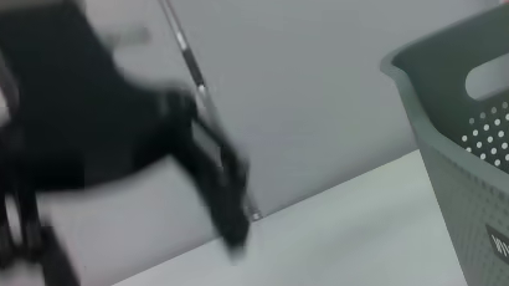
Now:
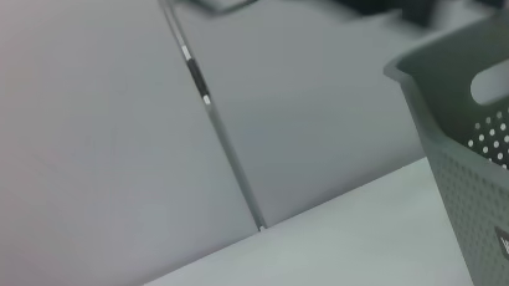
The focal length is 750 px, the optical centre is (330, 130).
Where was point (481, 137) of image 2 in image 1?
[474, 132]
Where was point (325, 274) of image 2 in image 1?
[319, 265]
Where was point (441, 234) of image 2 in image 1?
[434, 227]
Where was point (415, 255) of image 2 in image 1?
[408, 248]
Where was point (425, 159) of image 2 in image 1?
[419, 153]
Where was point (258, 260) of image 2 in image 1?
[253, 250]
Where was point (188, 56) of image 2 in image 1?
[183, 45]
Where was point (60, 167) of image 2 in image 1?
hidden
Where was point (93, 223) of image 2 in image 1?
[88, 211]
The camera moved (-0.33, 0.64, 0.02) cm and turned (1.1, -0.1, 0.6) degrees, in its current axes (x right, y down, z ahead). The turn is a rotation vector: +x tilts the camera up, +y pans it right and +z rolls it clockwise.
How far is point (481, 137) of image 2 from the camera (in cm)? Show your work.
Same point in image 1: (474, 132)
Lens distortion: small
With the camera's turn undone = (474, 132) rotated by (-1.1, 0.1, -0.6) degrees = (475, 145)
Disparity in y = 145 − 137 = 8 px, too small to triangulate
Estimated depth ≈ 58.2 cm
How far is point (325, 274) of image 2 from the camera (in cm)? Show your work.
Same point in image 1: (319, 265)
Lens distortion: small
With the camera's turn undone = (319, 265) rotated by (-1.1, 0.1, -0.6) degrees = (322, 280)
Disparity in y = 280 − 274 = 6 px, too small to triangulate
Estimated depth ≈ 69.4 cm
